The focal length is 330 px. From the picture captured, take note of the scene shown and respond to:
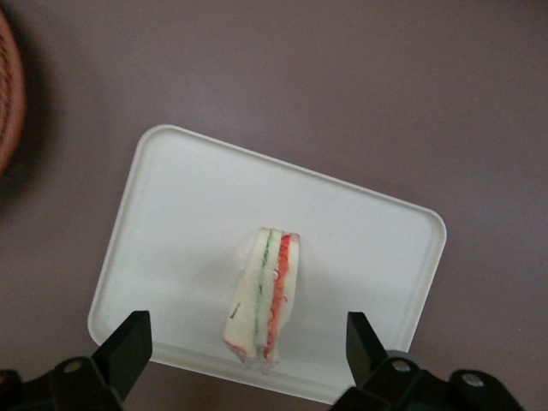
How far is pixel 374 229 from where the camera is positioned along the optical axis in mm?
405

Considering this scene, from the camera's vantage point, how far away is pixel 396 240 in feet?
1.339

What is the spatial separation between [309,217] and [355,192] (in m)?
0.063

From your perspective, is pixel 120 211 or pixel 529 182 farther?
pixel 529 182

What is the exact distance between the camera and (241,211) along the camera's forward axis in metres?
0.388

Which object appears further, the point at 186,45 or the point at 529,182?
the point at 529,182

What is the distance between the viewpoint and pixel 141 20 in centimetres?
36.4

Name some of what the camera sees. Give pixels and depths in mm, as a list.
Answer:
- sandwich (264, 295): 366 mm
- tray (189, 205): 382 mm

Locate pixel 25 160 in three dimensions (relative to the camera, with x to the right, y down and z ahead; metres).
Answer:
(-0.275, -0.054, 0.361)

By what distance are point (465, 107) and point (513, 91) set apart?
0.065 metres

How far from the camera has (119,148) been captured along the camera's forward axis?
371 mm

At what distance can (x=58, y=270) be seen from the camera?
0.375 m

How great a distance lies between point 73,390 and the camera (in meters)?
0.093

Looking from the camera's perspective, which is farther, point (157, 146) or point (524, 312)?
point (524, 312)

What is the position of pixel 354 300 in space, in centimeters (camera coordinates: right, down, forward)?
(9.6, 11.2, 40.9)

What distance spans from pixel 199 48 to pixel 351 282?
32.6 cm

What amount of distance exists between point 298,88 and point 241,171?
11.7 cm

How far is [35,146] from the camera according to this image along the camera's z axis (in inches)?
14.22
